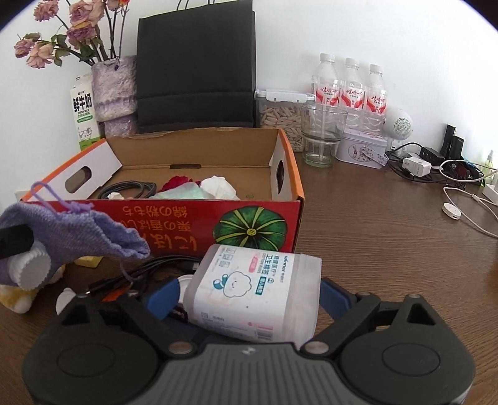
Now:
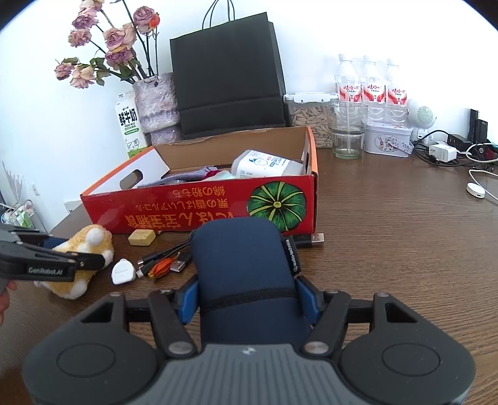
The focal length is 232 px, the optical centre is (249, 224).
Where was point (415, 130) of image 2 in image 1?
[390, 140]
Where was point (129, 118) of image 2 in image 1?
[84, 104]
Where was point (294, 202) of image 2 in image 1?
[272, 230]
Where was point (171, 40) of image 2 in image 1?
[140, 20]
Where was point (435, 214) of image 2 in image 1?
[415, 239]
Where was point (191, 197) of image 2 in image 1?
[145, 216]
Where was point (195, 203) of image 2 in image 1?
[150, 224]
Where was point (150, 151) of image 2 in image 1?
[101, 145]
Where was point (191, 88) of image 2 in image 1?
[154, 75]
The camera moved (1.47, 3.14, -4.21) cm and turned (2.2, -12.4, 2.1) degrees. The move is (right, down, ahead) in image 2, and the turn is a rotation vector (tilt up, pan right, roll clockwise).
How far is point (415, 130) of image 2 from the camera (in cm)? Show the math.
Same point in image 1: (390, 140)
Lens distortion: too large to triangulate
Estimated depth: about 43.6 cm
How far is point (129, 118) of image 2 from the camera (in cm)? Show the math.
Same point in image 1: (84, 104)
Lens distortion: too large to triangulate
Estimated depth: about 55.5 cm
